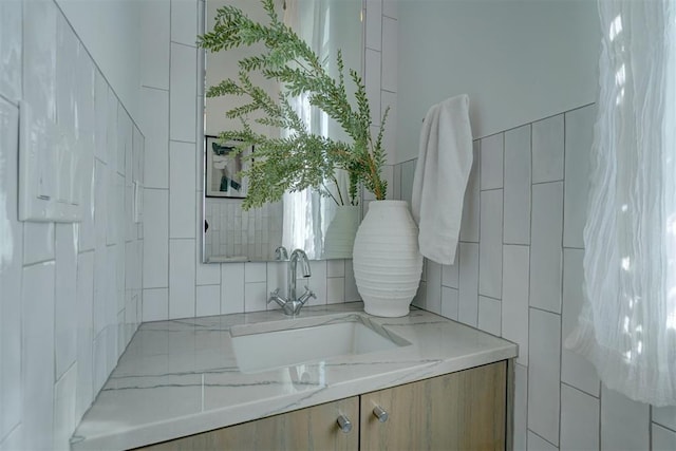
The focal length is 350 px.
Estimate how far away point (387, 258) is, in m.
1.140
